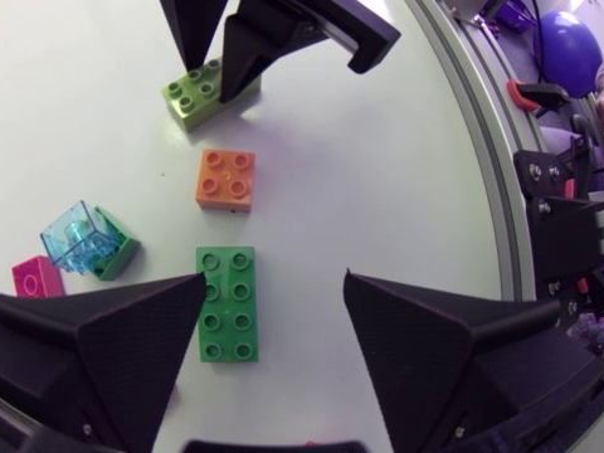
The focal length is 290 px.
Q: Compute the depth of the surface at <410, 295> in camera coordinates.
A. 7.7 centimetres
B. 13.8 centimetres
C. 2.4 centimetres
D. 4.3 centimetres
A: A. 7.7 centimetres
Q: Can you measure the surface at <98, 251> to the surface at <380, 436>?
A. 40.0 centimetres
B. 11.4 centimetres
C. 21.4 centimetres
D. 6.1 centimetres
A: C. 21.4 centimetres
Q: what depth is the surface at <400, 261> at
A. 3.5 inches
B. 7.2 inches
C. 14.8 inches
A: B. 7.2 inches
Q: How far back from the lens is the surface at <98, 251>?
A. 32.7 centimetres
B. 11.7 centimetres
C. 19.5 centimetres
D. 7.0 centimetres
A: B. 11.7 centimetres
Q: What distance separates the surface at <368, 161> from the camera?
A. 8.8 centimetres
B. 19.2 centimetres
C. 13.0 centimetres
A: B. 19.2 centimetres
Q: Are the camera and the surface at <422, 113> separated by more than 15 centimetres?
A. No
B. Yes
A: B. Yes
